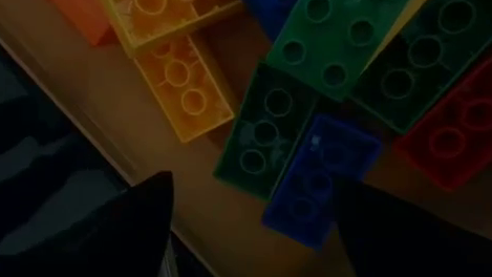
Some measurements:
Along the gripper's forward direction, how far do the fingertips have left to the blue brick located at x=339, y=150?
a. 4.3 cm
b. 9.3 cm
a
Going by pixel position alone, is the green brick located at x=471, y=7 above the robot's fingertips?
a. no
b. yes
b
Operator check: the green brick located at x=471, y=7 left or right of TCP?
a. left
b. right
b
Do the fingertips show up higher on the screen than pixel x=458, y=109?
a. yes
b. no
b
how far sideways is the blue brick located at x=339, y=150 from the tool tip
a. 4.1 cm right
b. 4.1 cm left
a
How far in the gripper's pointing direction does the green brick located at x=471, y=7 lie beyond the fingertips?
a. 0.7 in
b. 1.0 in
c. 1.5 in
c
